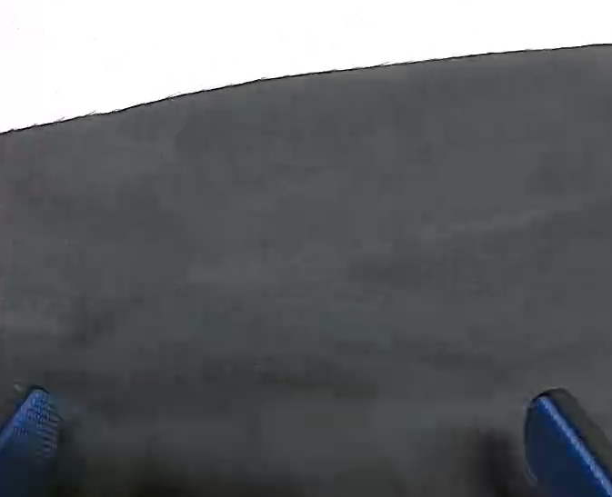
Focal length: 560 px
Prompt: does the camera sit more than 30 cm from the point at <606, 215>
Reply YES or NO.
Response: NO

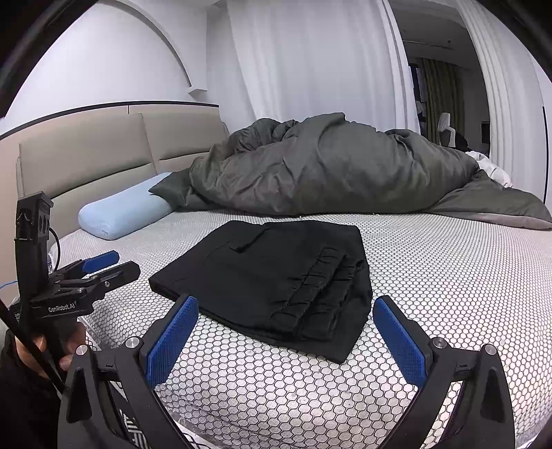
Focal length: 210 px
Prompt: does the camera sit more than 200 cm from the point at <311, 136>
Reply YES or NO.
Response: NO

